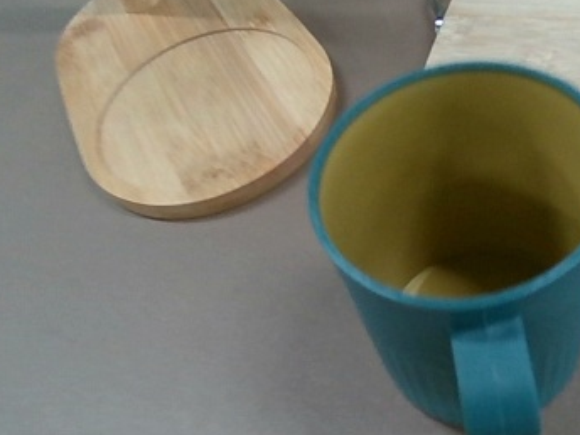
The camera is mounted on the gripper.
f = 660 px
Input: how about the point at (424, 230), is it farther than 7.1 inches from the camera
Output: Yes
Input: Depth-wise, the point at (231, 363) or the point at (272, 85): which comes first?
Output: The point at (231, 363)
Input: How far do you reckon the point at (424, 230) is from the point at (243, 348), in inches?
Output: 3.6 inches
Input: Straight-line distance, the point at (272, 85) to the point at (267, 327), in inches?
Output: 5.5 inches
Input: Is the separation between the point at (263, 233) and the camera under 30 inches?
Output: Yes
